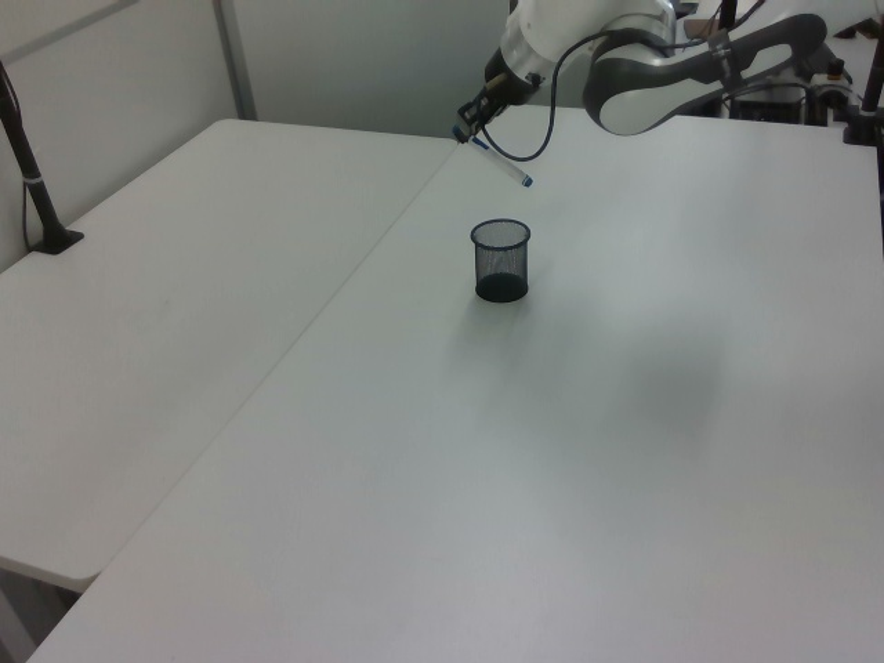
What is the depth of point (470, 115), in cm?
111.1
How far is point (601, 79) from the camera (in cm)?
94.0
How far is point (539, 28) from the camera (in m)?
0.985
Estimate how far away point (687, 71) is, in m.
0.905
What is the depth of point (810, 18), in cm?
85.1
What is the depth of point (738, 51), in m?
0.881
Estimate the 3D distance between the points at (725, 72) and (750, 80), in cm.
3.4
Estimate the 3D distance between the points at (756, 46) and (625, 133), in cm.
16.8
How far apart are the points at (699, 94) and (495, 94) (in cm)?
27.4
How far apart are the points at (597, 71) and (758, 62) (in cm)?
17.2
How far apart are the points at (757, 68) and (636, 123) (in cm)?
13.8
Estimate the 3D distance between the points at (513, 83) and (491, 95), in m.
0.042
